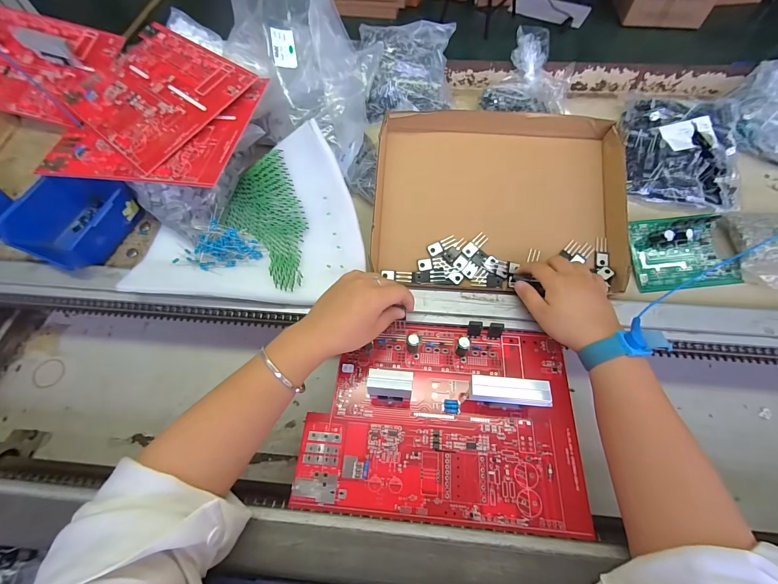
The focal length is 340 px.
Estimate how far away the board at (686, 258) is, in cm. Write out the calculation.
Opposite edges: (634, 276), (739, 264)
Physical size ≈ 13.5 cm
Size in the image = √((739 - 634)² + (276 - 264)²) = 106 px
Depth = focal length · physical size / size in the image = 340 · 13.5 / 106 = 43.3 cm
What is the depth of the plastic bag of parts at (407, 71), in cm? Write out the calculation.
Opposite edges: (420, 20), (420, 111)
Physical size ≈ 14.9 cm
Size in the image = 111 - 20 = 91 px
Depth = focal length · physical size / size in the image = 340 · 14.9 / 91 = 55.7 cm
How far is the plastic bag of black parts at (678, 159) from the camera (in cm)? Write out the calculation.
Opposite edges: (625, 151), (736, 151)
Physical size ≈ 16.4 cm
Size in the image = 736 - 625 = 111 px
Depth = focal length · physical size / size in the image = 340 · 16.4 / 111 = 50.2 cm
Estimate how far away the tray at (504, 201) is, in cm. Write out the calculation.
Opposite edges: (375, 186), (627, 206)
Physical size ≈ 33.9 cm
Size in the image = √((627 - 375)² + (206 - 186)²) = 253 px
Depth = focal length · physical size / size in the image = 340 · 33.9 / 253 = 45.6 cm
